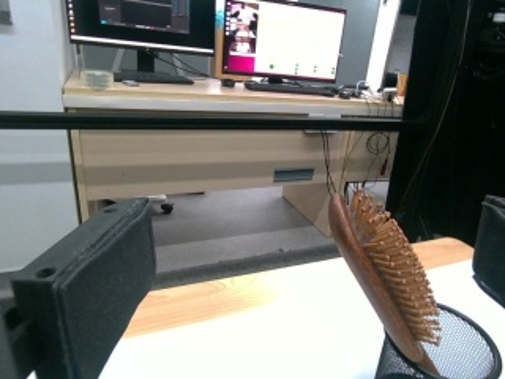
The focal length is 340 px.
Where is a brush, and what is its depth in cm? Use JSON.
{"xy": [377, 251], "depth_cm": 21.3}
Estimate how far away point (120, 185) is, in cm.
133.3
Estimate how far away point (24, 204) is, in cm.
117.3
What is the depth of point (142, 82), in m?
1.390
